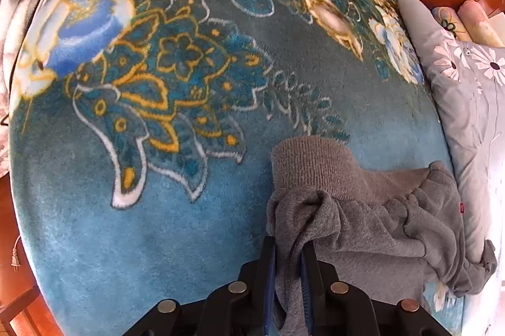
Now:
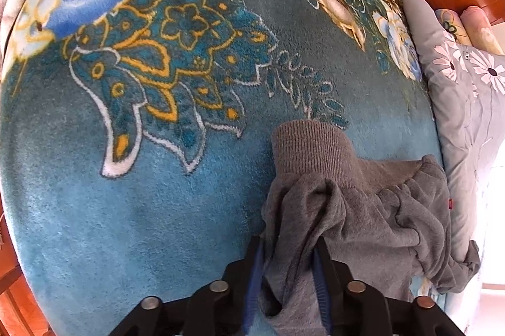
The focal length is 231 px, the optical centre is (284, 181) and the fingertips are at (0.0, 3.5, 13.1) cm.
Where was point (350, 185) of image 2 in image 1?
[349, 198]
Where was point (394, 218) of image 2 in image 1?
[402, 229]
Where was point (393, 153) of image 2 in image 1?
[399, 160]
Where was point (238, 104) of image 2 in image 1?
[236, 130]
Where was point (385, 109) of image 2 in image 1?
[388, 117]
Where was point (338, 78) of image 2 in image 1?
[337, 92]
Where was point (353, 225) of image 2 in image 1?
[350, 238]
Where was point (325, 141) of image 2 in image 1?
[319, 155]
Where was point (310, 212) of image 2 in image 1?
[297, 222]
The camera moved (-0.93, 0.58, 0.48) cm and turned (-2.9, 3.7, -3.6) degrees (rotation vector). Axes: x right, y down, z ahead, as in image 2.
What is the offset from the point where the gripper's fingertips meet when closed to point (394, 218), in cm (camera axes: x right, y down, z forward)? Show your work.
Match in image 1: (402, 229)
Lens distortion: too large to triangulate
Estimated depth ~ 20.5 cm
Right of the camera ~ 10.7 cm
Down from the camera ~ 3.6 cm
Offset = (right, down, depth) - fingertips = (10.7, 3.6, 20.5) - (0.0, 3.5, 13.1) = (10.7, 0.1, 7.4) cm
If I closed now, would that point be between the fingertips? no
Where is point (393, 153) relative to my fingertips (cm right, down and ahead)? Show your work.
Match in image 1: (399, 160)
Lens distortion: too large to triangulate
Estimated depth ~ 28.5 cm
Right of the camera ~ 14.6 cm
Down from the camera ~ -3.9 cm
Offset = (right, down, depth) - fingertips = (14.6, -3.9, 28.5) - (0.0, 3.5, 13.1) = (14.6, -7.4, 15.4) cm
If I closed now, would that point be between the fingertips? no
